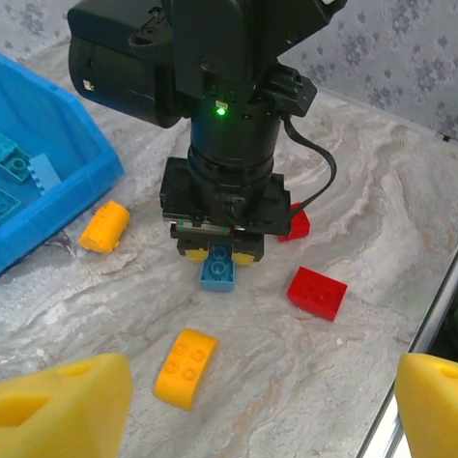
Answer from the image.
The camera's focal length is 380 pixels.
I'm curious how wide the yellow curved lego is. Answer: ~3.4 centimeters
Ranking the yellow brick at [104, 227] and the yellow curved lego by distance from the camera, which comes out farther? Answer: The yellow brick
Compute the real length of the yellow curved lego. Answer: ~6.1 centimeters
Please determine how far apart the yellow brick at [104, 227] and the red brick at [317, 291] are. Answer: ~21.7 centimeters
